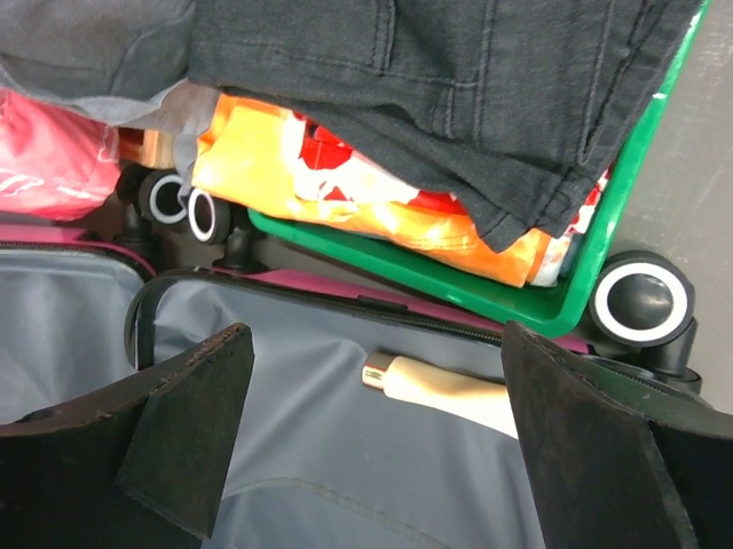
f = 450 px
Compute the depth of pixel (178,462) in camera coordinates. 9.5 cm
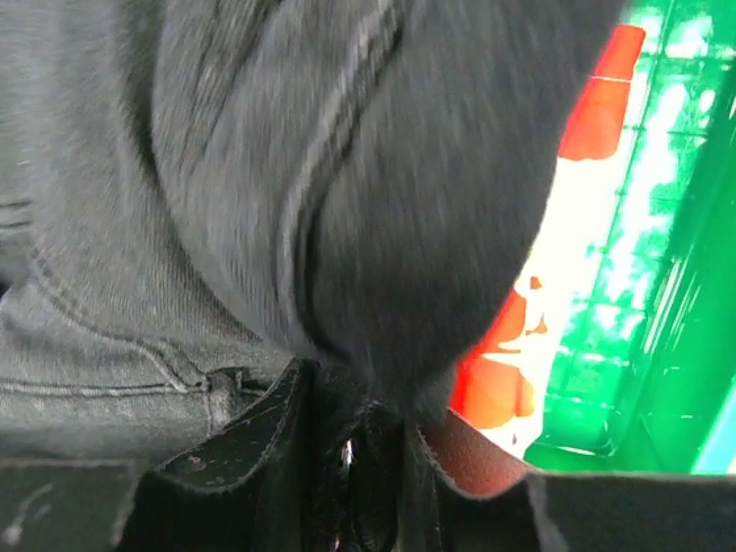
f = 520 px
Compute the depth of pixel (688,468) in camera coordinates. 18.9 cm
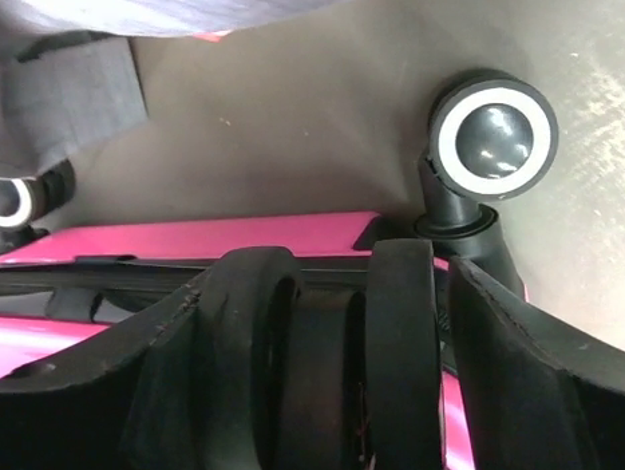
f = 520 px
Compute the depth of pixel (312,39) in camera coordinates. 28.4 cm
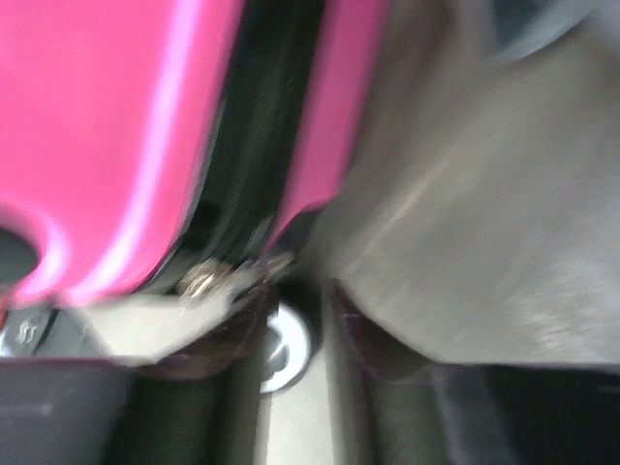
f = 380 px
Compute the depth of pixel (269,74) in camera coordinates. 12.4 cm
